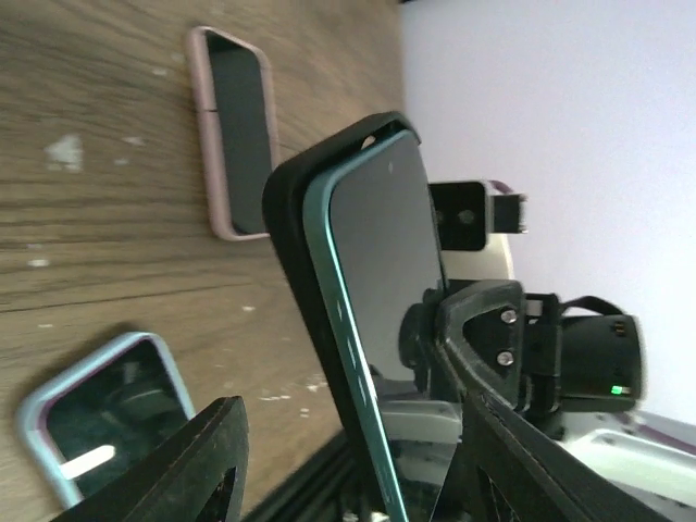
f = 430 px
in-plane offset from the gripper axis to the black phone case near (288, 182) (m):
left: 0.017 / up: 0.045
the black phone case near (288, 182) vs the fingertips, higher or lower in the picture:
higher
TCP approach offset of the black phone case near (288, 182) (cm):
3.7
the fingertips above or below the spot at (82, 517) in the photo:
above
